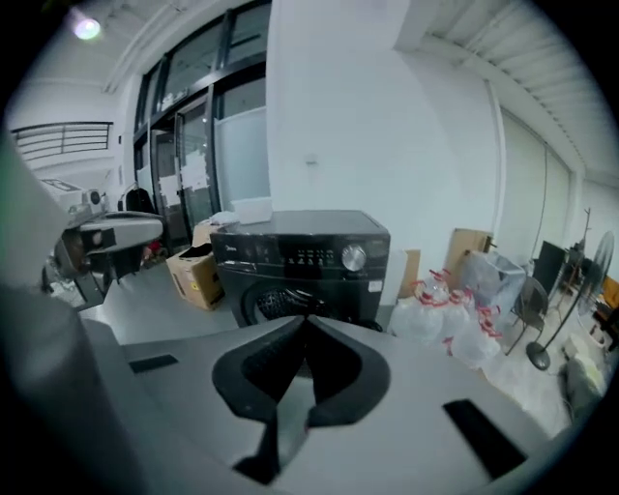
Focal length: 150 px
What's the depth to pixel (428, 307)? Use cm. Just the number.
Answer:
56.5
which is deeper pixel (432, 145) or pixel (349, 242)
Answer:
pixel (432, 145)
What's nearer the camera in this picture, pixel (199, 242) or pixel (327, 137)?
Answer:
pixel (327, 137)
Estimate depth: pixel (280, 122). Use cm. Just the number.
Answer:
98.8
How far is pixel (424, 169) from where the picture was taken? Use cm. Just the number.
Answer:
93.0
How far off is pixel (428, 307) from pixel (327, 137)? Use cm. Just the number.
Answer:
130.4
